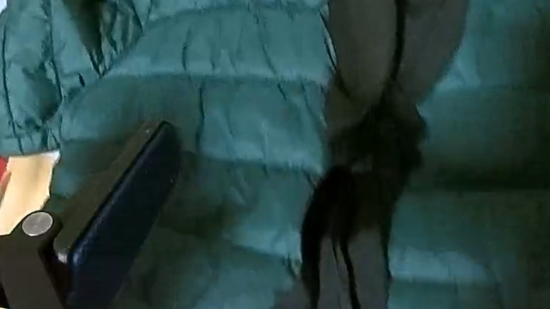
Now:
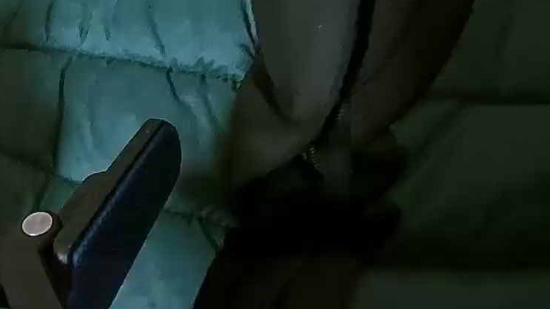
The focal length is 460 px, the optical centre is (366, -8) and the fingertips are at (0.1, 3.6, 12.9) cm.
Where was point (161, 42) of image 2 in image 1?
[274, 68]
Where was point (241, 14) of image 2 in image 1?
[326, 50]
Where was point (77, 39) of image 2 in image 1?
[210, 69]
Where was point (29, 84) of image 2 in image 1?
[172, 102]
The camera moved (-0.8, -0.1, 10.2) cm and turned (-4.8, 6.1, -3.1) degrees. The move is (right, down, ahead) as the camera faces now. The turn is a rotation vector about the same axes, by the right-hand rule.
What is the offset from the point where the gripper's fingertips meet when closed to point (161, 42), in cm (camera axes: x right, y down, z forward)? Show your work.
In image 1: (274, 68)
Lens distortion: too large to triangulate
Depth ≈ 15.7 cm
Right of the camera ≈ -7.6 cm
Down from the camera ≈ 1.8 cm
Offset = (right, down, depth) - fingertips = (-7.6, 1.8, 15.7) - (0.1, 3.6, 12.9) = (-7.7, -1.8, 2.8) cm
Between the fingers? no
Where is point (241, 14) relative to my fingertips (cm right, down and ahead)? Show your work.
In image 1: (326, 50)
Lens distortion: too large to triangulate
Depth ≈ 15.7 cm
Right of the camera = (x - centre x) · depth / focal length = (241 - 366) · 15.7 / 460 = -4.3 cm
Down from the camera = (y - centre y) · depth / focal length = (14 - (-8)) · 15.7 / 460 = 0.8 cm
Offset = (right, down, depth) - fingertips = (-4.3, 0.8, 15.7) - (0.1, 3.6, 12.9) = (-4.4, -2.8, 2.8) cm
Between the fingers? no
